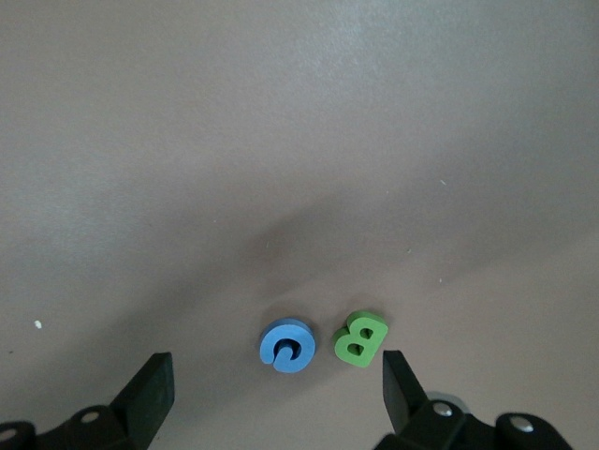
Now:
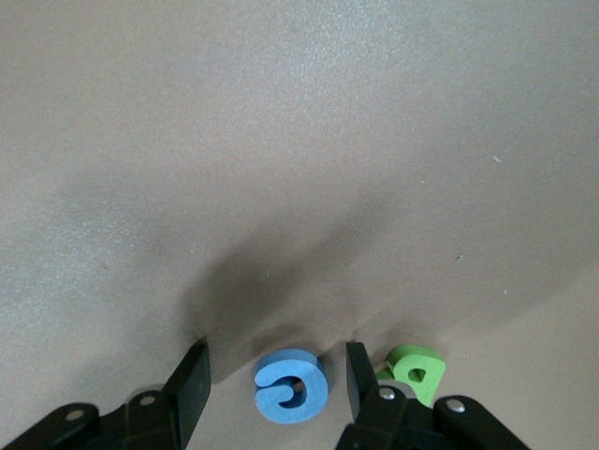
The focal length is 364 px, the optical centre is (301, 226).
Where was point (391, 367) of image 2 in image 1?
[348, 325]
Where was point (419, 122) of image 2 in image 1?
[389, 148]
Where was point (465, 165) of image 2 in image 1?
[420, 184]
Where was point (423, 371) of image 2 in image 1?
[371, 331]
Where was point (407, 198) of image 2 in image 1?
[374, 202]
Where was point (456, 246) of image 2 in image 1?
[407, 242]
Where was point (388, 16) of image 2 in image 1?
[375, 70]
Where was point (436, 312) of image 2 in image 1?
[387, 290]
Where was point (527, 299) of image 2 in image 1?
[456, 288]
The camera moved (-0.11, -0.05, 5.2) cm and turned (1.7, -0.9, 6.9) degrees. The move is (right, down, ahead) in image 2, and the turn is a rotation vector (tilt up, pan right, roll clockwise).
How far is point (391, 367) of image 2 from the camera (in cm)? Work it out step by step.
Match in image 1: (348, 325)
Lens distortion: small
Without the rotation = (348, 325) rotated by (-1.7, 0.9, -6.9) degrees = (367, 330)
Parallax in y = 330 - 367 = -37 px
Pixels from centre = 330 - 226 = 104 px
Depth = (focal length * move down - pixels from centre * move ahead) / parallax = (364 * (-0.05) - 104 * 5.2) / (-37) = (-18.2 - 540.8) / (-37) = -559 / (-37) = 15.1 cm
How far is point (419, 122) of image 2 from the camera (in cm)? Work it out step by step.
Match in image 1: (389, 148)
Lens distortion: small
Without the rotation = (389, 148) rotated by (-1.7, 0.9, -6.9) degrees = (385, 149)
Parallax in x = 385 - 419 = -34 px
Pixels from centre = 385 - 301 = 84 px
Depth = (focal length * move right - pixels from centre * move ahead) / parallax = (364 * (-0.11) - 84 * 5.2) / (-34) = (-40.04 - 436.8) / (-34) = -476.84 / (-34) = 14.0 cm
